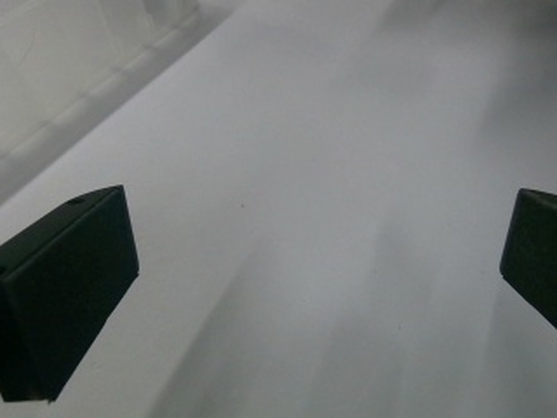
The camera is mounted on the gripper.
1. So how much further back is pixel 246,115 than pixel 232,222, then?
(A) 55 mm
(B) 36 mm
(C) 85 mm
(B) 36 mm
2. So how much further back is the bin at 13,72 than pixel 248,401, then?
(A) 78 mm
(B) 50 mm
(B) 50 mm
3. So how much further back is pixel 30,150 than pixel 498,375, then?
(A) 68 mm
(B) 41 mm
(A) 68 mm
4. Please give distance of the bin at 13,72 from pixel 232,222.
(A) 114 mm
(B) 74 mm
(A) 114 mm
